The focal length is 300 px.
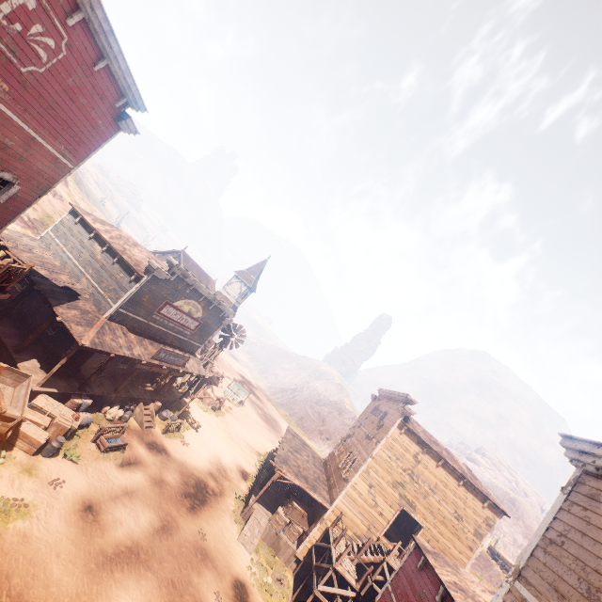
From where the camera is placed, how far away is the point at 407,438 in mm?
19547

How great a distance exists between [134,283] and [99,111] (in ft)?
26.5

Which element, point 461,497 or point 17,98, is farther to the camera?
point 461,497

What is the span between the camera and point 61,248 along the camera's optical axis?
18.0 metres

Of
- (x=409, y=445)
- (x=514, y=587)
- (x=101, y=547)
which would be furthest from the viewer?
(x=409, y=445)

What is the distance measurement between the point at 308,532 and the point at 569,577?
17.4m

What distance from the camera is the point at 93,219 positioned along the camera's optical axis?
18781 mm

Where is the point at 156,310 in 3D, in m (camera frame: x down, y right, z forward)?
(0.61, -8.86, 18.47)

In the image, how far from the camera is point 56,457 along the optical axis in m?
12.2

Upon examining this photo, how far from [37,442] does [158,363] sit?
22.9 ft

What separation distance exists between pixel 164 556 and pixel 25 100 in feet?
55.4

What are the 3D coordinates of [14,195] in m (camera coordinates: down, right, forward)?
(-3.95, -10.68, 11.23)

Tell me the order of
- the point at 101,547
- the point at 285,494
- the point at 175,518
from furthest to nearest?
the point at 285,494 > the point at 175,518 > the point at 101,547

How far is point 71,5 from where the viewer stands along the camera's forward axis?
8.00m

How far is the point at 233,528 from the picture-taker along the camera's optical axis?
17.3 metres

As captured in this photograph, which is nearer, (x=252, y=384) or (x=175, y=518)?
(x=175, y=518)

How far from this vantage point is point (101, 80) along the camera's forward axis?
10.4 meters

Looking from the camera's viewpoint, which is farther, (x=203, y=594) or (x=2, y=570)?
(x=203, y=594)

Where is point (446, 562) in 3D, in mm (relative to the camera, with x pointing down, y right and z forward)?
(10488, 5839, 12094)

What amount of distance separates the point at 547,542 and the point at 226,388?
3684cm

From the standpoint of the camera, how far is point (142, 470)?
15.5 meters

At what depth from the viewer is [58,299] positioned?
14.5 meters

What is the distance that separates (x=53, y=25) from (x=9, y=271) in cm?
688
